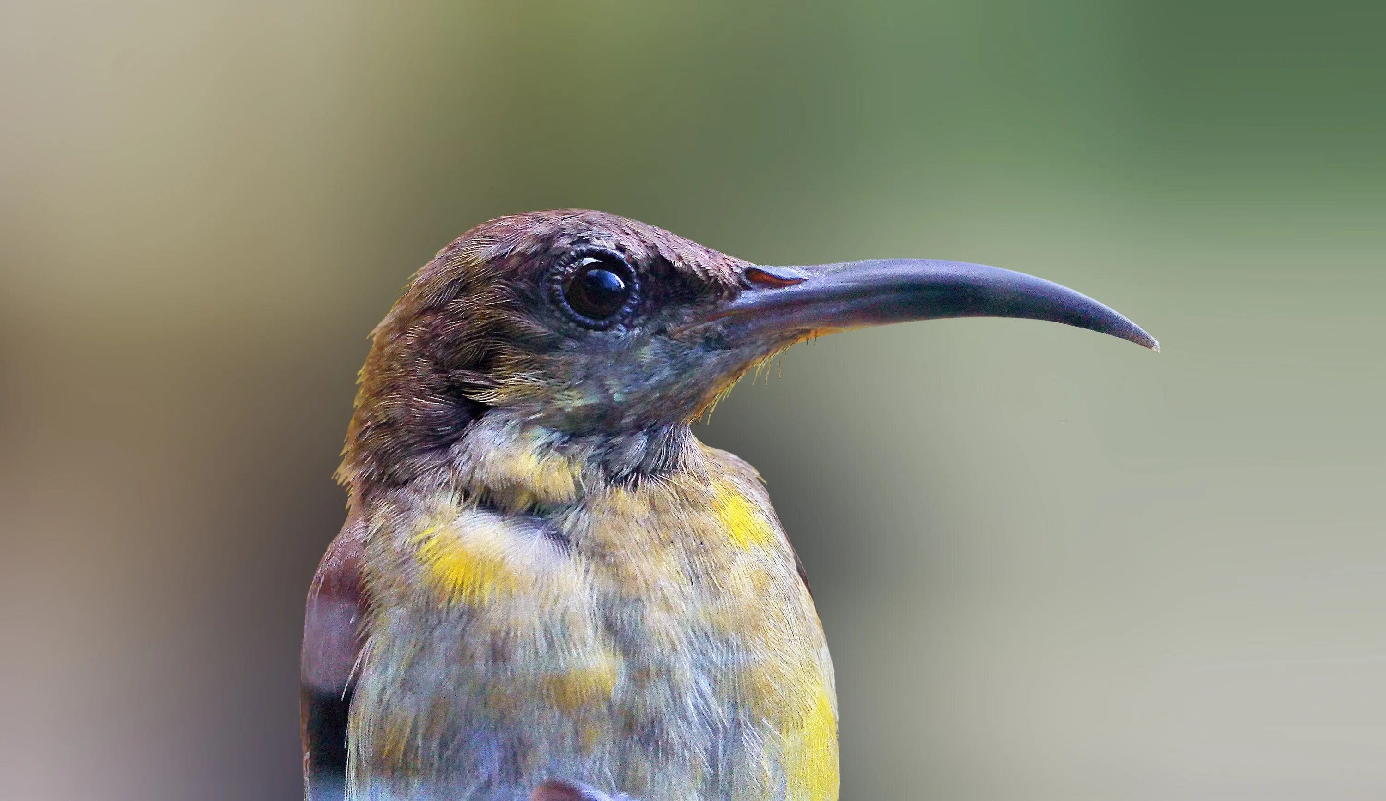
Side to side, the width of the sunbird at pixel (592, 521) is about 3.2 cm.
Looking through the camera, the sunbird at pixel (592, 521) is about 4.8 cm away.
